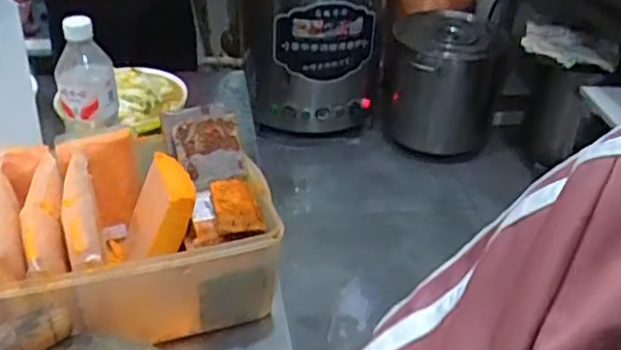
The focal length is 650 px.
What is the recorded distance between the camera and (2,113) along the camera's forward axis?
727mm

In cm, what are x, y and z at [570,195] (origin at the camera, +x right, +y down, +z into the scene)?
(8.1, 0.6, 20.8)

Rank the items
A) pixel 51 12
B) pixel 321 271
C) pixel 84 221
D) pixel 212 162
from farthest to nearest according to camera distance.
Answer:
pixel 321 271 → pixel 51 12 → pixel 212 162 → pixel 84 221

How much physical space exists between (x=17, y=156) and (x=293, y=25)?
1.46 metres

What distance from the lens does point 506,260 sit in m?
0.23

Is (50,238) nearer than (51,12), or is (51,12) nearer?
(50,238)

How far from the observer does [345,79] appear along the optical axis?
2176mm

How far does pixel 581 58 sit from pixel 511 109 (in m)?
0.48

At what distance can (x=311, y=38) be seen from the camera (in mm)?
2063

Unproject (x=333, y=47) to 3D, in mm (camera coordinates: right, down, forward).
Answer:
(73, -409, 2098)

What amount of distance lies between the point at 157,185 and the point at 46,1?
106.4 cm

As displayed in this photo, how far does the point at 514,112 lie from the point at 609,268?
232.0 cm

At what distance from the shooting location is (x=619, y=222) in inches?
7.64

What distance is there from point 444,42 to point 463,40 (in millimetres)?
67

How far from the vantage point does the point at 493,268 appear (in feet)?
0.77

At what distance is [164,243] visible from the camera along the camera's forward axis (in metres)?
0.66

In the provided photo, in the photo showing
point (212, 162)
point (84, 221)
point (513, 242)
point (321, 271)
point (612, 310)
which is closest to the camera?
point (612, 310)

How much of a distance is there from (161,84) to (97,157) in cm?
35.3

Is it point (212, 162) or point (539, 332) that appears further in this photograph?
point (212, 162)

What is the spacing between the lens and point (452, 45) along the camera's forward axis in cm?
205.9

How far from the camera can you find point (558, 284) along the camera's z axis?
19.9 centimetres

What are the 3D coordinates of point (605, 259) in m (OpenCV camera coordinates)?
(0.085, 0.024, 0.192)

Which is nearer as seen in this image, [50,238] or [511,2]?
[50,238]
